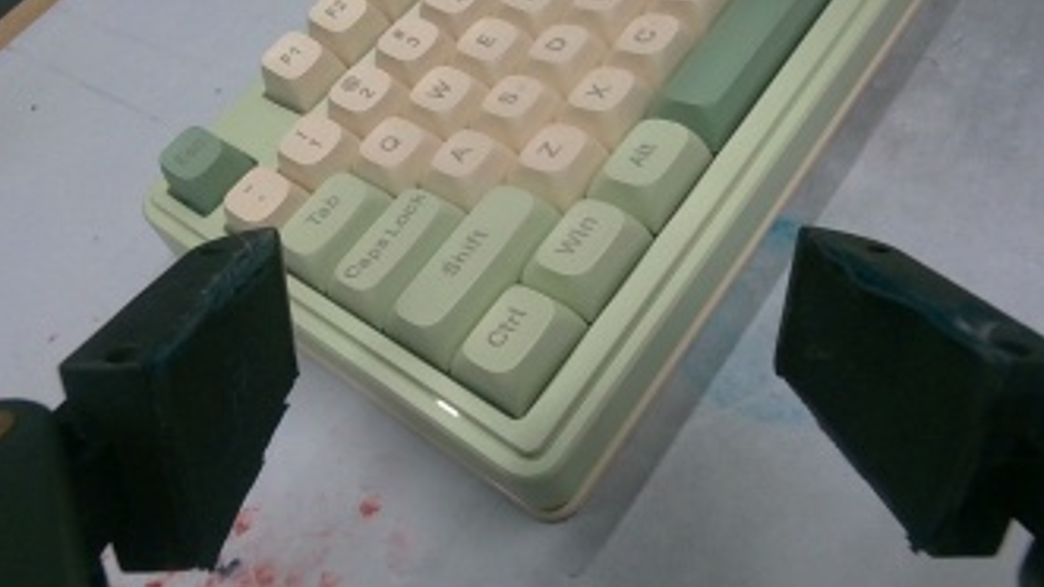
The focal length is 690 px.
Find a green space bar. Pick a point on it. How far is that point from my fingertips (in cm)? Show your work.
Where the fingertips would meet: pixel (532, 286), depth ≈ 10.8 cm
Green space bar: pixel (739, 55), depth ≈ 14.7 cm
Forward = object depth - fingertip depth = 14.7 - 10.8 = 3.9 cm
Right of the fingertips ≈ 4.7 cm
Down from the fingertips ≈ -5.2 cm
Distance = √(forward² + right² + down²) = √(3.9² + 4.7² + (-5.2)²) = 8.0 cm
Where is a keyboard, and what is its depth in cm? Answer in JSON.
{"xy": [518, 146], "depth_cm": 15.6}
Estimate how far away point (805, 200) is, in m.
0.16
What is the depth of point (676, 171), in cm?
13.9
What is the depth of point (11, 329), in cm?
22.2
